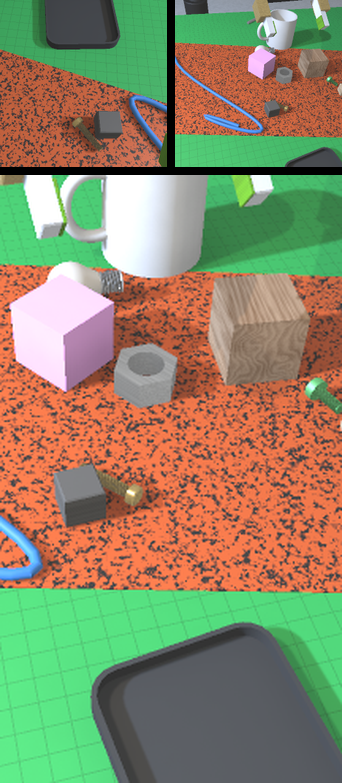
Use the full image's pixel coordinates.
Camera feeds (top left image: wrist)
Q1. camera distance: the point at x=26, y=33 less than the point at x=97, y=122?
A. Yes B. No
A1. B. No

Q2. Tell me how far it is between the point at x=97, y=122 and the bolt at x=86, y=133.
A. 0.028 meters B. 0.016 meters
A2. B. 0.016 meters

Q3. How far is the point at x=85, y=13 located from the point at x=158, y=77?
A. 0.135 meters B. 0.210 meters
A3. A. 0.135 meters

Q4. I'm trying to figure out if the point at x=114, y=43 or the point at x=110, y=151 is closer to the camera. Which?
A. the point at x=110, y=151 B. the point at x=114, y=43
A4. A. the point at x=110, y=151

Q5. which one is more distant the point at x=85, y=13 or the point at x=5, y=80
A. the point at x=5, y=80 B. the point at x=85, y=13
A5. B. the point at x=85, y=13

Q6. Give me the depth of the bolt at x=86, y=133.
A. 0.274 meters B. 0.457 meters C. 0.763 meters
A6. A. 0.274 meters

Q7. The point at x=158, y=77 — depth?
A. 1.070 meters B. 0.598 meters C. 0.334 meters
A7. C. 0.334 meters

Q8. The point at x=5, y=80 from the point at x=26, y=33, distance?
A. 0.116 meters B. 0.078 meters
A8. B. 0.078 meters

